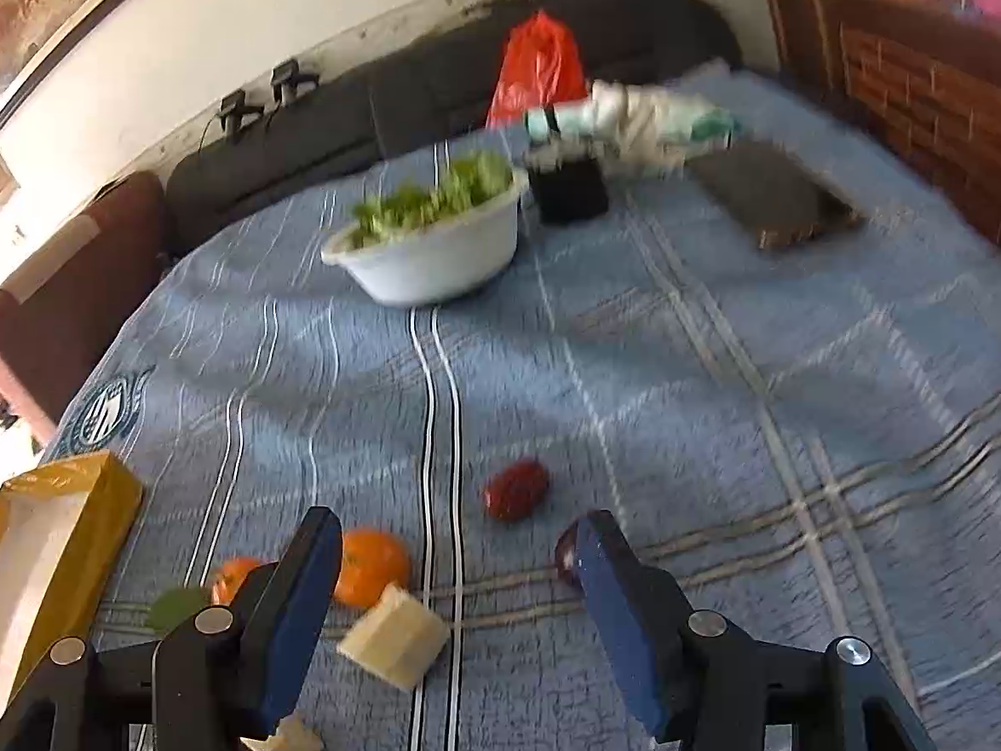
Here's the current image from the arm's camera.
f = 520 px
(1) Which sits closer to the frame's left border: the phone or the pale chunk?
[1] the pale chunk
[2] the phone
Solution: 1
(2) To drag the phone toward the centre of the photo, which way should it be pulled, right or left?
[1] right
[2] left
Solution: 2
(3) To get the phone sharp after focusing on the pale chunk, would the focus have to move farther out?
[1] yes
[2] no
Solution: 1
